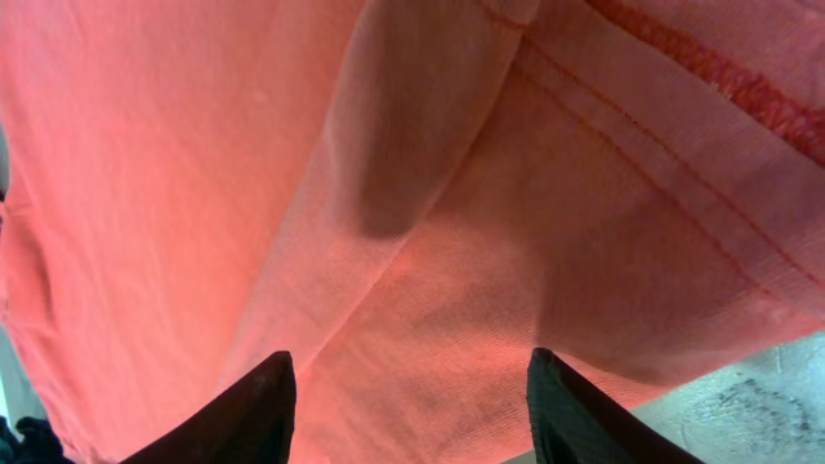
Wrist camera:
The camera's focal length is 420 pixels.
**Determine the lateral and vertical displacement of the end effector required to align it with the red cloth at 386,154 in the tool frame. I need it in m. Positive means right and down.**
-0.01, -0.04

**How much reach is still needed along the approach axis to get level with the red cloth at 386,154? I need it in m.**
0.04

